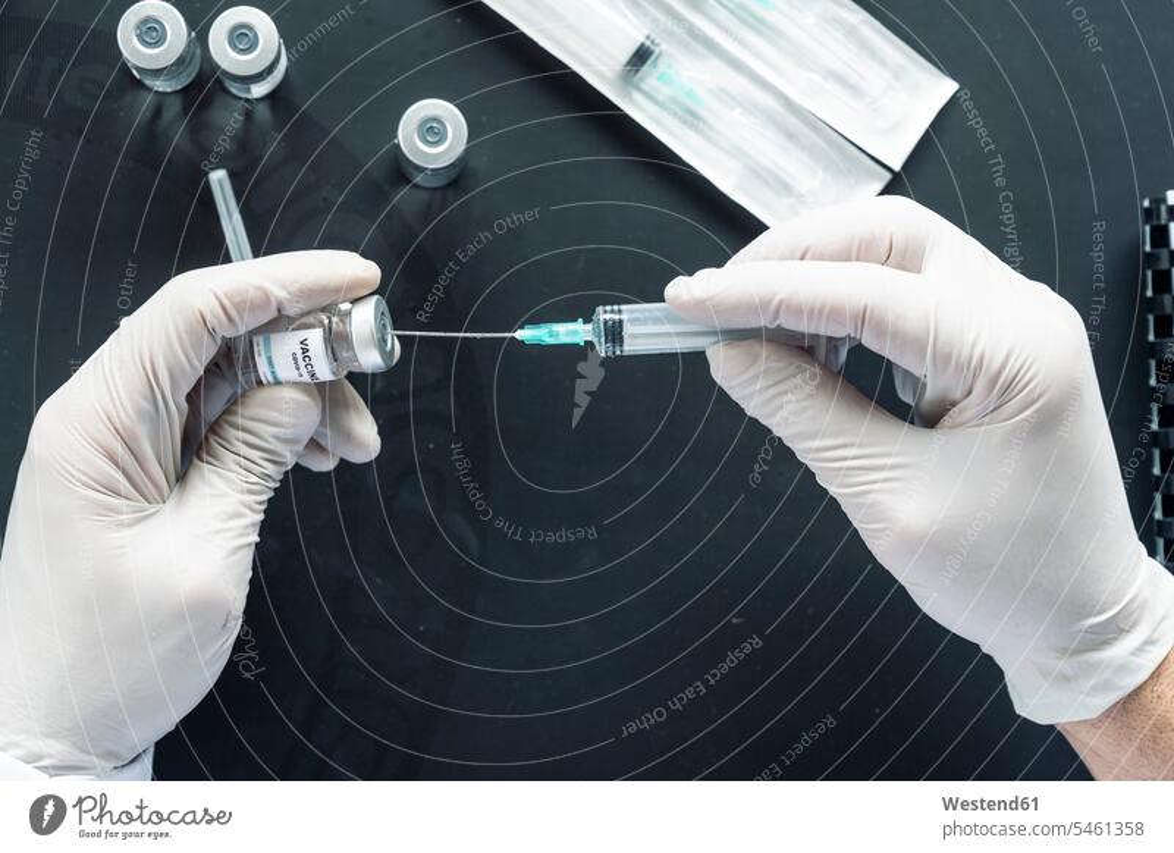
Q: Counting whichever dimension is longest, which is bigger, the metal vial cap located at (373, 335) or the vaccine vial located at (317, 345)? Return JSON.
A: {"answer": "vaccine vial"}
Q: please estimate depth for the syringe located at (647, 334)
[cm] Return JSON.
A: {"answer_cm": 42.1}
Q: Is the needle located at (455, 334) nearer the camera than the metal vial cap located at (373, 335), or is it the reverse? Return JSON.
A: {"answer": "metal vial cap"}
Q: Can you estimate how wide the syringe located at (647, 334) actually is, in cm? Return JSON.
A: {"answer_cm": 1.3}
